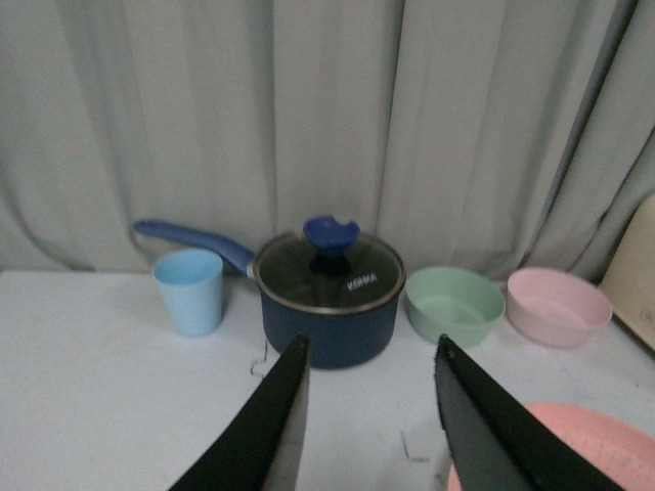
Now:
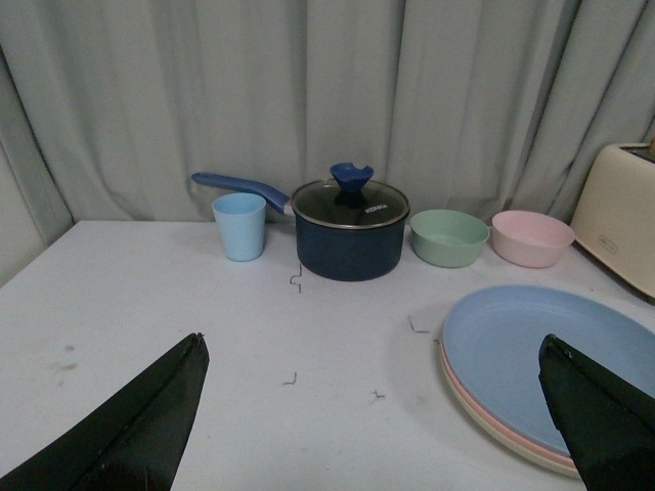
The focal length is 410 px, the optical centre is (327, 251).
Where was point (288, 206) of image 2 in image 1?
[251, 268]
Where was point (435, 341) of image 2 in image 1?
[437, 476]
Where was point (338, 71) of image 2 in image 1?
[315, 100]
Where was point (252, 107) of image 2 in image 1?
[206, 144]
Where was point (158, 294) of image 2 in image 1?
[75, 389]
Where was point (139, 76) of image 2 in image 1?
[55, 102]
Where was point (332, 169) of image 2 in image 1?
[306, 227]
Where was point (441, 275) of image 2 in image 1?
hidden
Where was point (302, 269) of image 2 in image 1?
[268, 350]
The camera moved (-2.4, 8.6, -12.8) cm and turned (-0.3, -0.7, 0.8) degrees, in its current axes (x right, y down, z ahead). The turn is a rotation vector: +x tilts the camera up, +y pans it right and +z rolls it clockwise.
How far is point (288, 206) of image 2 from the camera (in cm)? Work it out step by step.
In image 1: (251, 268)
Lens distortion: small
Corrected for the turn = (251, 268) rotated by (0.3, 0.7, -0.8) degrees = (256, 267)
Disparity in y = 267 - 206 = 61 px
Pixels from centre = 267 - 251 = 16 px
Depth = (focal length * move down - pixels from centre * move ahead) / disparity = (410 * 8.6 - 16 * (-12.8)) / 61 = (3526 - (-204.8)) / 61 = 3730.8 / 61 = 61.2 cm
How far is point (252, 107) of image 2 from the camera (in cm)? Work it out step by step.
In image 1: (206, 144)
Lens distortion: small
Corrected for the turn = (206, 144) rotated by (0.3, 0.7, -0.8) degrees = (210, 144)
Disparity in x = 210 - 252 = -42 px
Pixels from centre = 210 - 327 = -117 px
Depth = (focal length * move right - pixels from centre * move ahead) / disparity = (410 * (-2.4) - (-117) * (-12.8)) / (-42) = (-984 - 1497.6) / (-42) = -2481.6 / (-42) = 59.1 cm
